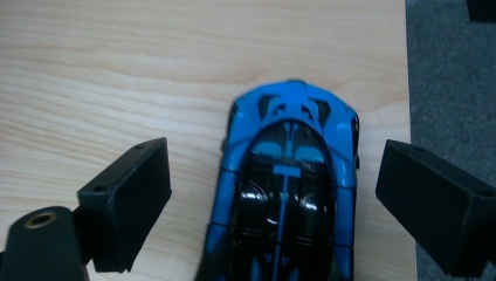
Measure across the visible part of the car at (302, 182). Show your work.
Real span ≈ 6.1 cm
Edge pixels: (218, 178), (356, 185)
Span in the image = √((356 − 218)² + (185 − 178)²) = 138 px
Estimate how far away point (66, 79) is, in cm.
18.5
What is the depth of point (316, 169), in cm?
11.6
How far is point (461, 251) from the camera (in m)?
0.065
